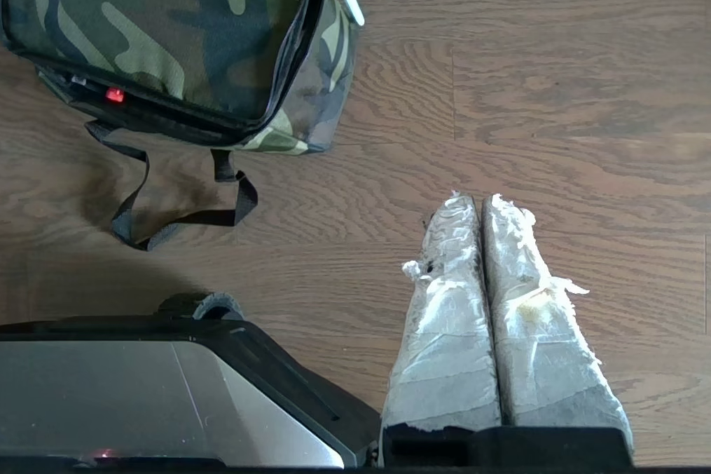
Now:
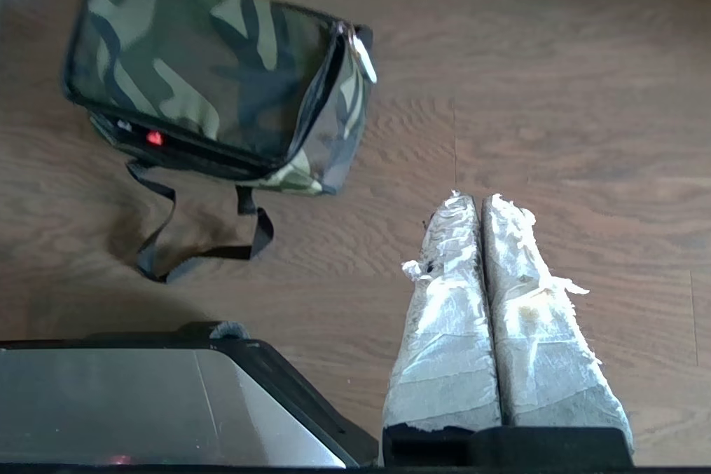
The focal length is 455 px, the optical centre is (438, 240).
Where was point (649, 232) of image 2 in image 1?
[664, 194]
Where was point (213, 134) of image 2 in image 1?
[179, 93]
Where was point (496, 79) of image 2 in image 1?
[499, 19]
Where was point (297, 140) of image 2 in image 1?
[274, 99]
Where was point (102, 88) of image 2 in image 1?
[46, 38]
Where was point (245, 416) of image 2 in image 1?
[231, 409]
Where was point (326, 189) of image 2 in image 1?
[312, 148]
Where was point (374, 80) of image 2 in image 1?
[361, 22]
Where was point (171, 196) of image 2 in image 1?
[142, 158]
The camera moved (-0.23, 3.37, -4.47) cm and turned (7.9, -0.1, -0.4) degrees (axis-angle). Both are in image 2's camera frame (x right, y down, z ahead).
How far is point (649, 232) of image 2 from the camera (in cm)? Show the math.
Match in image 1: (664, 194)
Lens distortion: small
Corrected for the turn = (664, 194) rotated by (-7.9, 0.1, 0.4) degrees = (664, 258)
Parallax in y = 258 − 232 = 26 px
Pixels from centre = 258 − 240 = 18 px
Depth = (focal length × move down − pixels from centre × move ahead) / parallax = (455 × 3.37 − 18 × (-4.47)) / 26 = (1533.35 − (-80.46)) / 26 = 1613.81 / 26 = 62.1 cm
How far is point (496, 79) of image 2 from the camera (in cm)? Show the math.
Match in image 1: (499, 19)
Lens distortion: small
Corrected for the turn = (499, 19) rotated by (-7.9, 0.1, 0.4) degrees = (498, 92)
Parallax in y = 92 − 79 = 13 px
Pixels from centre = 92 − 240 = -148 px
Depth = (focal length × move down − pixels from centre × move ahead) / parallax = (455 × 3.37 − (-148) × (-4.47)) / 13 = (1533.35 − 661.56) / 13 = 871.79 / 13 = 67.1 cm
